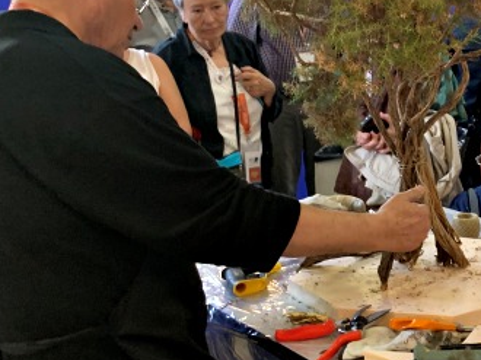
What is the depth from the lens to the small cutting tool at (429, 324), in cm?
129.2
